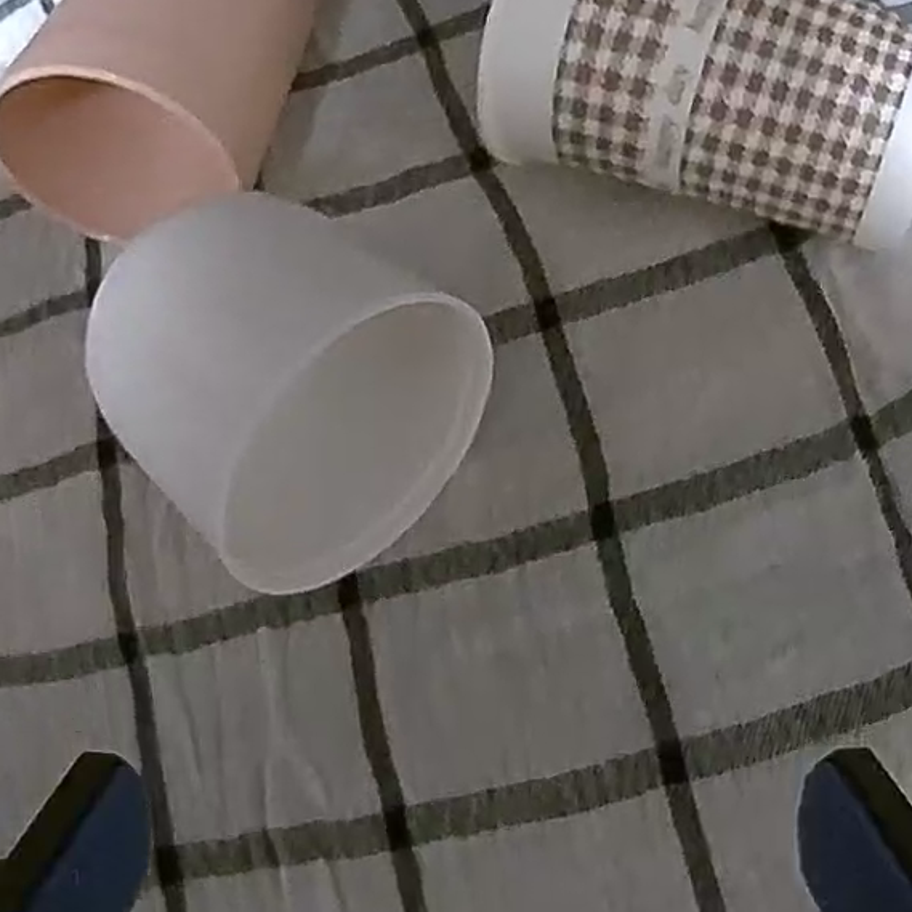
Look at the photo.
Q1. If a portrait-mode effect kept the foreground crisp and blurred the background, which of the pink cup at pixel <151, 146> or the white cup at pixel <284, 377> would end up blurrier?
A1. The pink cup

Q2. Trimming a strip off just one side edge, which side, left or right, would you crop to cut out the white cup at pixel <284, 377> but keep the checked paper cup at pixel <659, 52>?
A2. Left

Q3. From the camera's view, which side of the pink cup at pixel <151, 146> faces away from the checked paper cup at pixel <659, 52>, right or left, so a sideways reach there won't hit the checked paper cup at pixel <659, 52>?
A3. Left

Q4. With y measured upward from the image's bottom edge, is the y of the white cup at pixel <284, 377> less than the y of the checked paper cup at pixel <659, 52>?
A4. Yes

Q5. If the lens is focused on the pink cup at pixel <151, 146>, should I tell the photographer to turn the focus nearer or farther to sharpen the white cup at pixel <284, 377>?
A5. Nearer

